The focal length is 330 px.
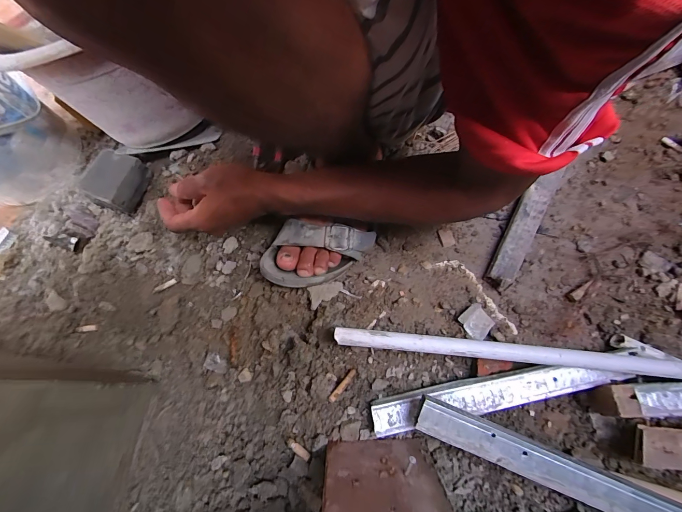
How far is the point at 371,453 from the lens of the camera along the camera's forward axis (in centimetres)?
31.6

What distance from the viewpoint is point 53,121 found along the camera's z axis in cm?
52.8

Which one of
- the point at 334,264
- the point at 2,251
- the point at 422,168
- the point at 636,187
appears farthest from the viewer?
the point at 2,251

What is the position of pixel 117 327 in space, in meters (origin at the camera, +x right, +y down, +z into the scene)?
(-0.304, 0.098, 0.449)

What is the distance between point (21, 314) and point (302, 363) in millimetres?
451

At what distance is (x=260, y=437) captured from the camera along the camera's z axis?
370 millimetres

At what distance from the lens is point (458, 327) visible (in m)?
0.385

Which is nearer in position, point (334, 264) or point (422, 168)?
point (422, 168)

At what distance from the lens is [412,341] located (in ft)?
1.064

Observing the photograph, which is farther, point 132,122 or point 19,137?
point 19,137

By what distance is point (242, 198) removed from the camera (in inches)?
13.61

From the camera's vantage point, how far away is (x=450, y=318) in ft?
1.291

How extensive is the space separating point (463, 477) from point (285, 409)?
0.630 feet

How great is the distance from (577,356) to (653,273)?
7.70 inches

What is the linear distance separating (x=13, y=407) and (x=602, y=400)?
0.523 m

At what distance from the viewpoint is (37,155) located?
0.508 metres

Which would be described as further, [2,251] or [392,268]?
[2,251]

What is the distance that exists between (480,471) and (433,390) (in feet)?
0.291

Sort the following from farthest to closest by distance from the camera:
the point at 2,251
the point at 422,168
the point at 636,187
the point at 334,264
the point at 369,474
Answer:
the point at 2,251, the point at 636,187, the point at 334,264, the point at 422,168, the point at 369,474

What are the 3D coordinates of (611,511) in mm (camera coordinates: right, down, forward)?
(221, 209, 270)

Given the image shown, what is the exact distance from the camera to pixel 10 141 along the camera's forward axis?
0.473 metres

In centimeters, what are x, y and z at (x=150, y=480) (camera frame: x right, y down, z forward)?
(-22.6, 26.5, 39.0)
